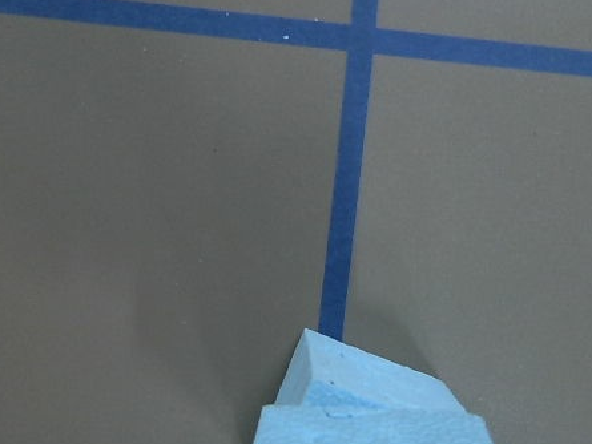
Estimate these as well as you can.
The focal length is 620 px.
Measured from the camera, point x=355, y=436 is 141 millimetres away.
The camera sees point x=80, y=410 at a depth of 247 millimetres.
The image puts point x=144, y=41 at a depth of 235 millimetres.
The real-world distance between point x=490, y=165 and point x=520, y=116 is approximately 22 millimetres.
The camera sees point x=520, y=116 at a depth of 236 millimetres.
